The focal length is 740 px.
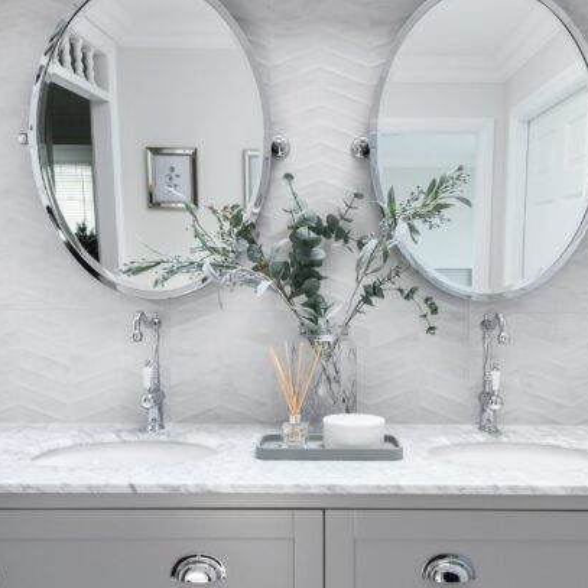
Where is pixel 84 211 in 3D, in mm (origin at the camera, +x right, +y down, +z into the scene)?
(-556, -219, 1981)

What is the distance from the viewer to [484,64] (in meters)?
1.92

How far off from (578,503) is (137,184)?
1.31 metres

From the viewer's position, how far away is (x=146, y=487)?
141 cm

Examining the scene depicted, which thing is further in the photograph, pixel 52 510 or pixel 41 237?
pixel 41 237

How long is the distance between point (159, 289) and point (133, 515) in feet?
2.31

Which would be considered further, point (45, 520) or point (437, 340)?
point (437, 340)

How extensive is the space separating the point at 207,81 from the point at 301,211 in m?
0.44

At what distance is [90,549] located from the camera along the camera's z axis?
1429mm

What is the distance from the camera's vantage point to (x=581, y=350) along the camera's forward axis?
78.5 inches

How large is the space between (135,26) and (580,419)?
159cm

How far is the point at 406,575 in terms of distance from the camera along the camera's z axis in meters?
1.41

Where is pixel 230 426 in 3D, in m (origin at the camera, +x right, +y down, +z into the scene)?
(-0.17, 0.35, 1.97)

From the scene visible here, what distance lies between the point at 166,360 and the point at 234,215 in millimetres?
438

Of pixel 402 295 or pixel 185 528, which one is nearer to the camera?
pixel 185 528

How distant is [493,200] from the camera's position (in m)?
1.95

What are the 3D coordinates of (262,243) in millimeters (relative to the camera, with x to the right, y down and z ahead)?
(-86, -137, 2011)

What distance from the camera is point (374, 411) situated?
200 centimetres

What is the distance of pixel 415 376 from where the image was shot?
2.00 m

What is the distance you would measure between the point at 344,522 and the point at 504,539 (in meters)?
0.31

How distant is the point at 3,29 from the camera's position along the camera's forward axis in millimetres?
2023
